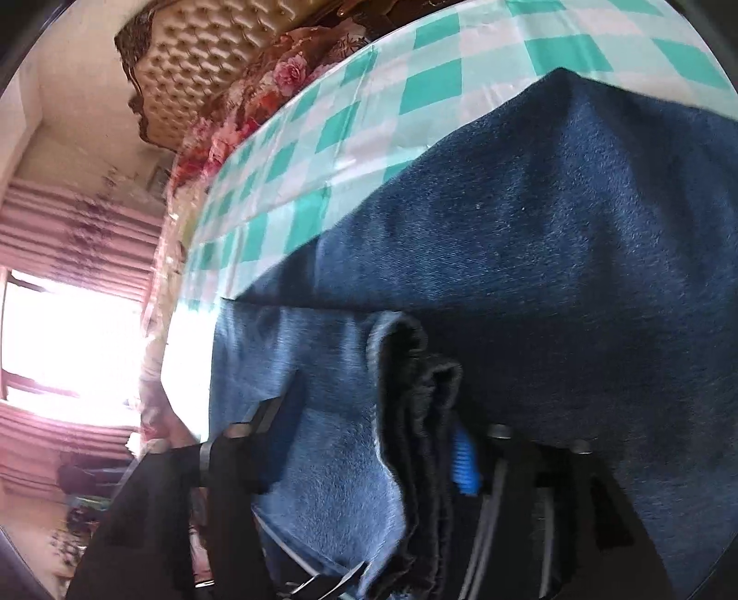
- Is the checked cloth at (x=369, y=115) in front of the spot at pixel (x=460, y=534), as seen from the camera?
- nope
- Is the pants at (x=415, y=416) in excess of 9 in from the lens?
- nope
